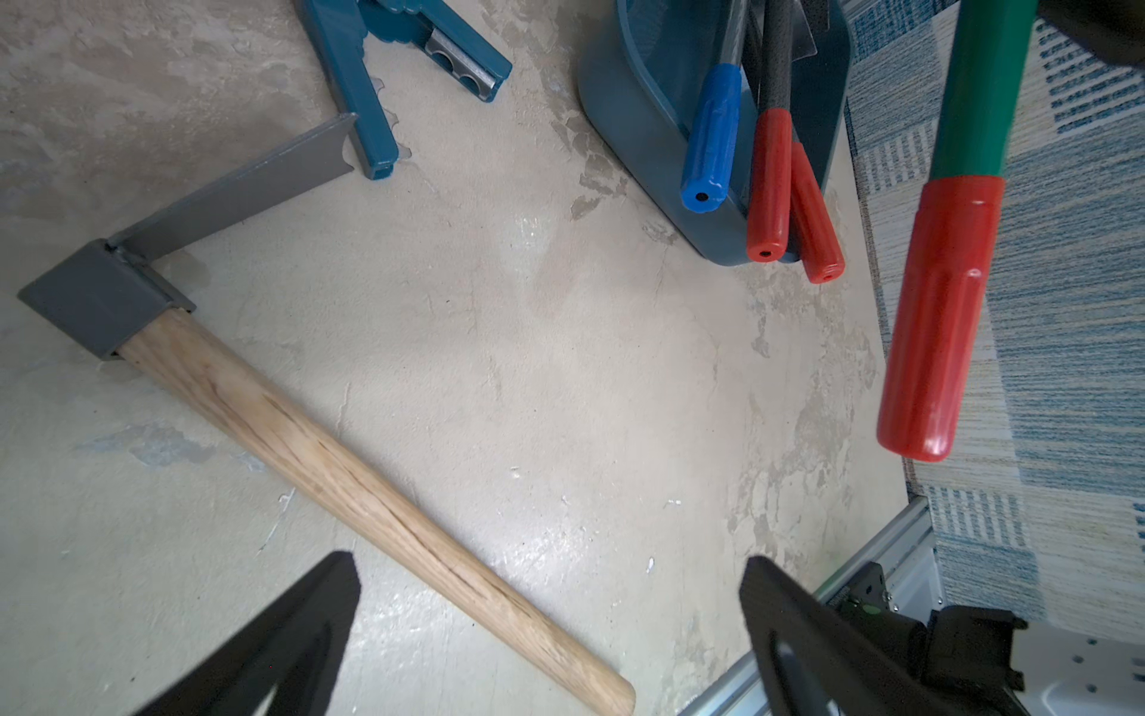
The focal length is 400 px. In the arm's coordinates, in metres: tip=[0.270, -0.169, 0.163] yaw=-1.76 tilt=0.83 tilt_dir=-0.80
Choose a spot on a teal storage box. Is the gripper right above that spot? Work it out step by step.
Teal storage box: at (625, 123)
Going straight down, the gripper lands at: (412, 491)
Offset right in the image ≈ 0.126 m
Offset up in the image ≈ 0.234 m
Image right, in the arm's axes = (cos(yaw), sin(yaw)) = (cos(-1.76), sin(-1.76)) = (-0.188, -0.982)
Image up, in the arm's axes = (-sin(yaw), cos(yaw)) = (0.982, -0.188)
Move = offset right × image right + offset up × image up = 0.126 × (-0.188, -0.982) + 0.234 × (0.982, -0.188) = (0.206, -0.168) m
Target = tip + move = (0.270, -0.169) + (0.206, -0.168) = (0.476, -0.337) m
Distance to move = √(0.206² + (-0.168)²) = 0.266 m
Lined up (within 0.02 m)? 0.266 ≥ 0.02, so no
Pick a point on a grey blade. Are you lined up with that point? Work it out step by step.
Grey blade: at (245, 187)
Going straight down, the gripper lands at: (412, 491)
Offset right in the image ≈ -0.082 m
Offset up in the image ≈ 0.124 m
Image right, in the arm's axes = (cos(yaw), sin(yaw)) = (cos(-1.76), sin(-1.76)) = (-0.188, -0.982)
Image up, in the arm's axes = (-sin(yaw), cos(yaw)) = (0.982, -0.188)
Move = offset right × image right + offset up × image up = -0.082 × (-0.188, -0.982) + 0.124 × (0.982, -0.188) = (0.137, 0.057) m
Target = tip + move = (0.270, -0.169) + (0.137, 0.057) = (0.407, -0.112) m
Distance to move = √(0.137² + 0.057²) = 0.148 m
Lined up (within 0.02 m)? 0.148 ≥ 0.02, so no
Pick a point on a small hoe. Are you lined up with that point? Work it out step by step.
Small hoe: at (942, 309)
Going straight down, the gripper lands at: (412, 491)
Offset right in the image ≈ 0.178 m
Offset up in the image ≈ 0.078 m
Image right, in the arm's axes = (cos(yaw), sin(yaw)) = (cos(-1.76), sin(-1.76)) = (-0.188, -0.982)
Image up, in the arm's axes = (-sin(yaw), cos(yaw)) = (0.982, -0.188)
Move = offset right × image right + offset up × image up = 0.178 × (-0.188, -0.982) + 0.078 × (0.982, -0.188) = (0.043, -0.189) m
Target = tip + move = (0.270, -0.169) + (0.043, -0.189) = (0.313, -0.358) m
Distance to move = √(0.043² + (-0.189)²) = 0.194 m
Lined up (within 0.02 m)? 0.194 ≥ 0.02, so no
